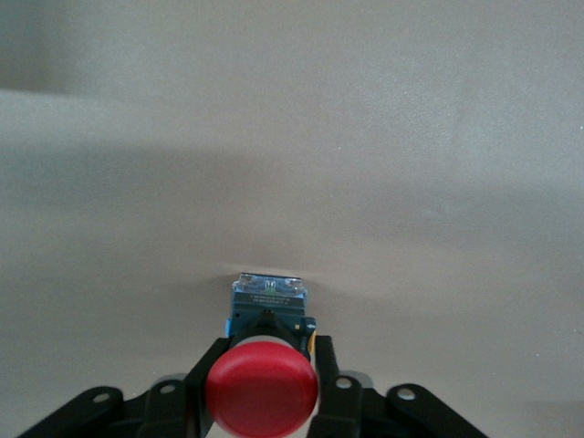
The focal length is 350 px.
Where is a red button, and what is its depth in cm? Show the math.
Pixel: (262, 387)
Opposite edges: (205, 389), (317, 389)
Apparent size = 317 − 205 = 112 px
True size ≈ 3.8 cm
Distance = focal length × true size / apparent size = 350 × 3.8 / 112 = 11.9 cm
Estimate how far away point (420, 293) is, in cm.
19.6
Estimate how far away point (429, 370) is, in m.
0.208
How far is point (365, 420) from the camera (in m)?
0.105
